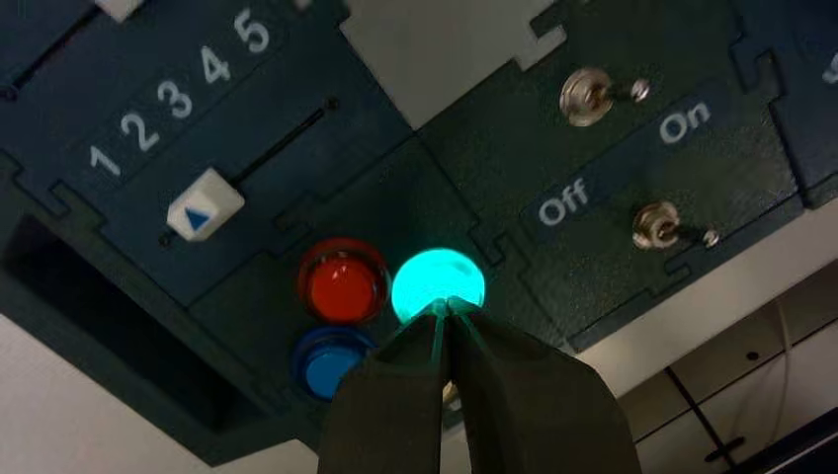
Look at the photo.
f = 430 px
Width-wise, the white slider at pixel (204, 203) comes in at 1.4 centimeters.
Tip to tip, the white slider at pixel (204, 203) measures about 2.0 centimeters.
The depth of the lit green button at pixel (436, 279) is 14.7 centimeters.
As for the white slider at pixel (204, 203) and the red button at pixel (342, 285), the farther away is the red button.
